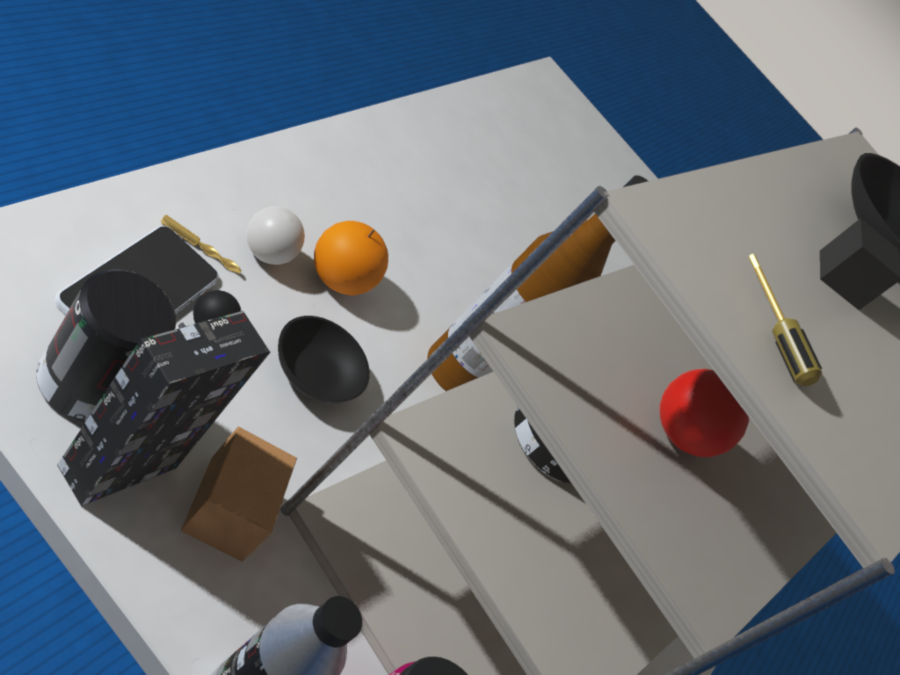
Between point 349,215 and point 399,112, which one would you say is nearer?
point 349,215

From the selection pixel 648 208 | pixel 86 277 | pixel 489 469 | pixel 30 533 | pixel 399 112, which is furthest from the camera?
pixel 30 533

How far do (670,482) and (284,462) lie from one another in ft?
1.021

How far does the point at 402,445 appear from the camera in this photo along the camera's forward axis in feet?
2.694

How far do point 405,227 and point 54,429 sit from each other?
20.24 inches

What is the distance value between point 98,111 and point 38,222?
1569 mm

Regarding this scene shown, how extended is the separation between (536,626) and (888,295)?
1.182ft

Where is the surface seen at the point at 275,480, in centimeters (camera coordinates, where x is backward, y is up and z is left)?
(-85.6, -11.4, 13.9)

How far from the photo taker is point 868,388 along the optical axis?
700mm

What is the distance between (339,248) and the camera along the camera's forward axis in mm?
1057

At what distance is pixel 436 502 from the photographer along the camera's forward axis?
807 millimetres

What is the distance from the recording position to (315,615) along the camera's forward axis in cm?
69.8

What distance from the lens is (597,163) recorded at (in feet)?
5.202

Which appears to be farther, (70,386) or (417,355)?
(417,355)

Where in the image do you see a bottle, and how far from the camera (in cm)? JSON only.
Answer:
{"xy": [299, 642], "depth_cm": 70.2}

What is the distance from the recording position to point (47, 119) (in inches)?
90.26

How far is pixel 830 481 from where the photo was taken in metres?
0.606

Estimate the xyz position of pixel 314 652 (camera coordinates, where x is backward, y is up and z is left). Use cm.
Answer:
(-70.0, -20.5, 8.8)
